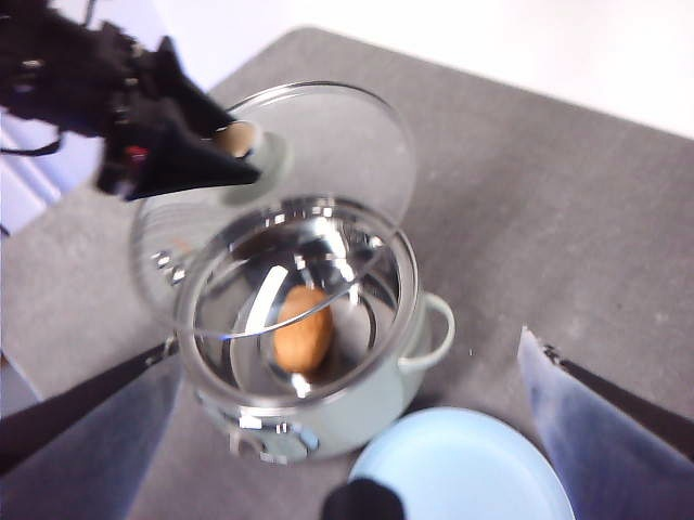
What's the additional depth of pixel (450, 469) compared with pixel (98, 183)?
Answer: Just about 14.3 centimetres.
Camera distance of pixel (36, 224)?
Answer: Looks like 78.4 centimetres.
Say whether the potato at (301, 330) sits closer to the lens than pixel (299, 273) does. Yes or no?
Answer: Yes.
